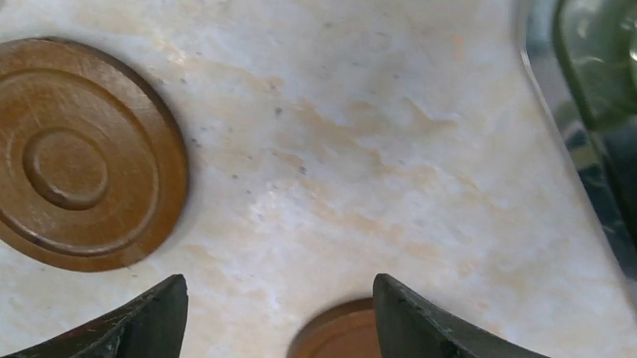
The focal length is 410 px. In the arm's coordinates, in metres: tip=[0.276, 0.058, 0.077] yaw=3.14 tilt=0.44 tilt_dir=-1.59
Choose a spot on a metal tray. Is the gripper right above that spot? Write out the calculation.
Metal tray: at (605, 123)
Spot straight below the gripper: (281, 215)
Gap right in the picture ≈ 0.143 m
Gap up in the picture ≈ 0.047 m
Picture right, in the arm's axes = (cos(yaw), sin(yaw)) = (cos(3.14), sin(3.14)) = (-1.000, 0.002)
Picture up, in the arm's axes = (-sin(yaw), cos(yaw)) = (-0.002, -1.000)
Move = gap right × picture right + gap up × picture up = 0.143 × (-1.000, 0.002) + 0.047 × (-0.002, -1.000) = (-0.143, -0.047) m
Target = tip + move = (0.276, 0.058) + (-0.143, -0.047) = (0.133, 0.011) m
Distance to move = √((-0.143)² + (-0.047)²) = 0.151 m
Lined up (within 0.02 m)? 0.151 ≥ 0.02, so no
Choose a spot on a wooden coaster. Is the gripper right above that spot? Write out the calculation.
Wooden coaster: at (63, 143)
Spot straight below the gripper: (281, 215)
Gap right in the picture ≈ -0.099 m
Gap up in the picture ≈ 0.037 m
Picture right, in the arm's axes = (cos(yaw), sin(yaw)) = (cos(3.14), sin(3.14)) = (-1.000, 0.002)
Picture up, in the arm's axes = (-sin(yaw), cos(yaw)) = (-0.002, -1.000)
Move = gap right × picture right + gap up × picture up = -0.099 × (-1.000, 0.002) + 0.037 × (-0.002, -1.000) = (0.099, -0.037) m
Target = tip + move = (0.276, 0.058) + (0.099, -0.037) = (0.375, 0.021) m
Distance to move = √(0.099² + (-0.037)²) = 0.106 m
Lined up (within 0.02 m)? 0.106 ≥ 0.02, so no
